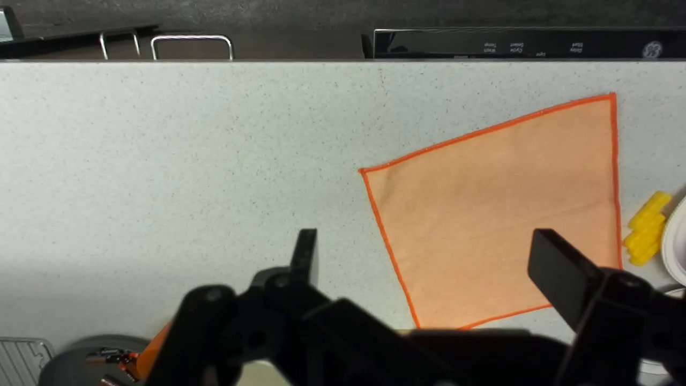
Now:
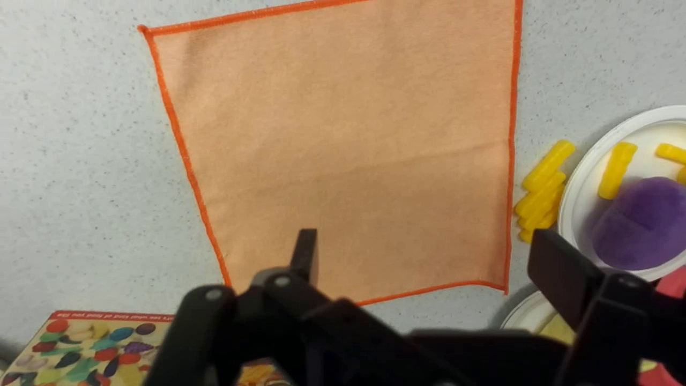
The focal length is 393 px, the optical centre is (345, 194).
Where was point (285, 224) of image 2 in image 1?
[449, 269]
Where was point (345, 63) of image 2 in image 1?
[487, 167]
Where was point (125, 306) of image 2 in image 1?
hidden
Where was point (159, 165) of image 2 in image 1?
[368, 242]
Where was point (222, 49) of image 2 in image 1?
[407, 172]
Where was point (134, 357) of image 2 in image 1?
hidden
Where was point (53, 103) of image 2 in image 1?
[308, 216]
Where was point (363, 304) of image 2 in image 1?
[507, 316]
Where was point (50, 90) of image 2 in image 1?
[306, 209]
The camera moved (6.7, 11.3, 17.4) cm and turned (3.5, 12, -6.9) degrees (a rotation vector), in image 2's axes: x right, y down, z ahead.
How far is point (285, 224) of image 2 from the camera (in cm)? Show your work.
In image 1: (449, 269)
Lens distortion: small
Corrected for the turn = (449, 269) rotated by (-3.5, -12, 6.9) degrees = (354, 299)
Parallax in y = 299 - 224 = 75 px
Pixels from centre = 299 - 194 = 105 px
Depth = (focal length · move down - pixels from centre · move ahead) / parallax = (393 · 11.3 - 105 · 17.4) / 75 = (4440.9 - 1827) / 75 = 2613.9 / 75 = 34.9 cm
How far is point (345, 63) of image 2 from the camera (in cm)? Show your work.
In image 1: (487, 167)
Lens distortion: small
Corrected for the turn = (487, 167) rotated by (-3.5, -12, 6.9) degrees = (400, 203)
Parallax in y = 203 - 63 = 140 px
Pixels from centre = 203 - 194 = 9 px
Depth = (focal length · move down - pixels from centre · move ahead) / parallax = (393 · 11.3 - 9 · 17.4) / 140 = (4440.9 - 156.6) / 140 = 4284.3 / 140 = 30.6 cm
